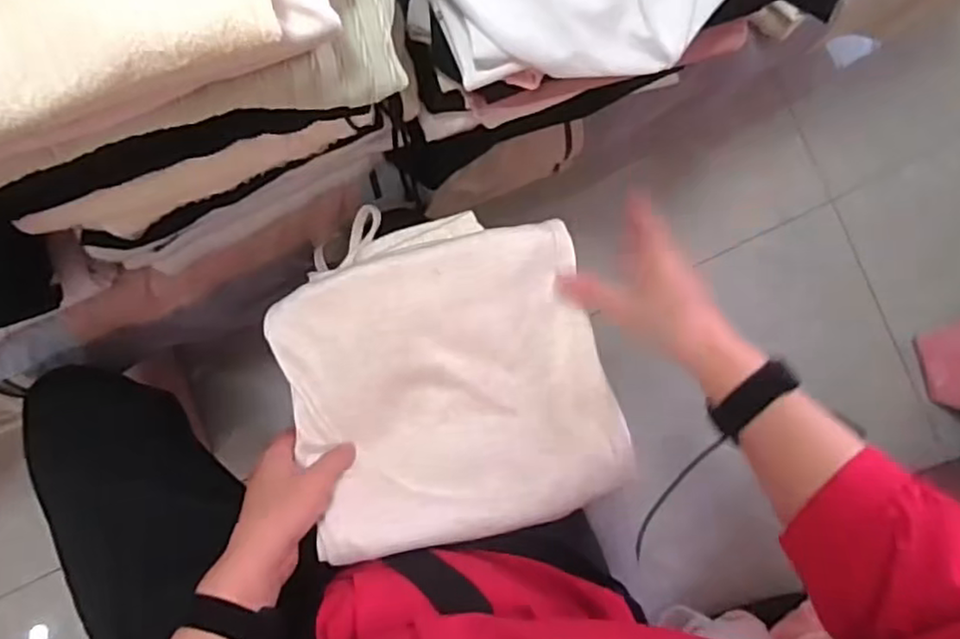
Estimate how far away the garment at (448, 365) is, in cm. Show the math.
Opposite edges: (373, 208), (455, 544)
Real size ≈ 27.3 cm
Size in the image = √((455 − 373)² + (544 − 208)²) = 346 px
Focal length ≈ 670 px
Distance = focal length × real size ÷ size in the image = 670 × 27.3 ÷ 346 = 52.9 cm
